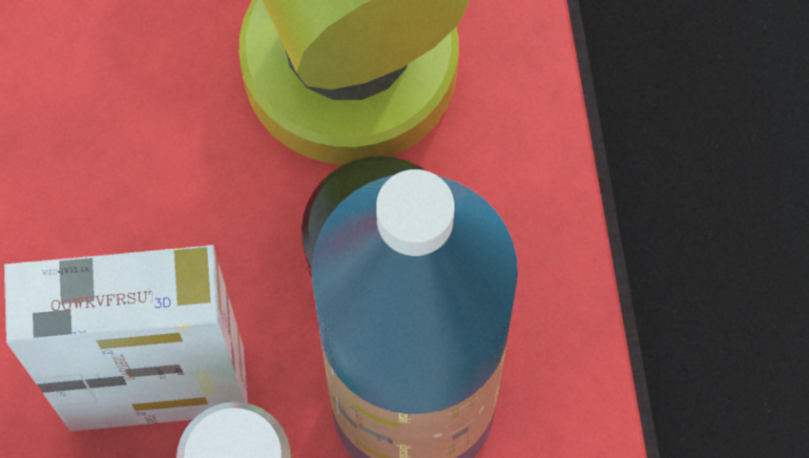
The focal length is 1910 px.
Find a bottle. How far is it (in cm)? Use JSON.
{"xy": [414, 316], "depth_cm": 77.5}
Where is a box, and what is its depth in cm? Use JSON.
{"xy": [127, 336], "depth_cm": 87.2}
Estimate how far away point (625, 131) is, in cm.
170.4
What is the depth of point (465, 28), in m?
1.105
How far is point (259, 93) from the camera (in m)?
1.054
